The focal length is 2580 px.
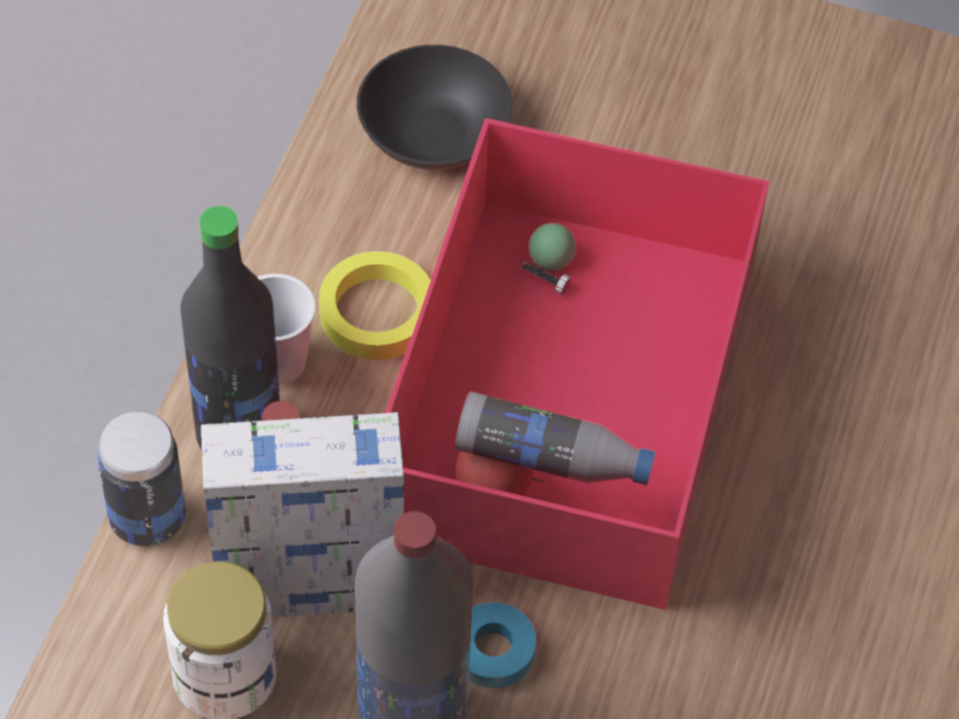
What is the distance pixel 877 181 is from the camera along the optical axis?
2.439 m

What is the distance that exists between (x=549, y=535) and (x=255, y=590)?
10.00 inches

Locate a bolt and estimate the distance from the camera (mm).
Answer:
[550,278], 2346 mm

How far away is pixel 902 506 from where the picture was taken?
223.6 cm

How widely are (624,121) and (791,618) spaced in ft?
1.816

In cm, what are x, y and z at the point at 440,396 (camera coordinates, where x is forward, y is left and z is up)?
(228.4, 3.4, -3.3)

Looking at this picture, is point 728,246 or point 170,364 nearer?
point 728,246

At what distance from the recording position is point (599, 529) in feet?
6.868

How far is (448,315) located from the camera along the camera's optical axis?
2334 millimetres

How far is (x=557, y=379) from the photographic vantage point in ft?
7.538

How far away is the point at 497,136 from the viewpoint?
91.48 inches

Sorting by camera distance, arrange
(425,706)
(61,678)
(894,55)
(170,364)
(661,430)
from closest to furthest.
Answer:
1. (425,706)
2. (61,678)
3. (661,430)
4. (894,55)
5. (170,364)

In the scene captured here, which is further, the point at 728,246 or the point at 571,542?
the point at 728,246

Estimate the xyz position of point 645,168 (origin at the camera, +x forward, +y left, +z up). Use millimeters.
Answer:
(2306, -149, 171)

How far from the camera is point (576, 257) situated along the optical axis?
237.5cm

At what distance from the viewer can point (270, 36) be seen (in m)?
3.668

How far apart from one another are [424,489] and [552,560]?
0.421 feet

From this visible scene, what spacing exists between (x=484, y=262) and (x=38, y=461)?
1072 millimetres
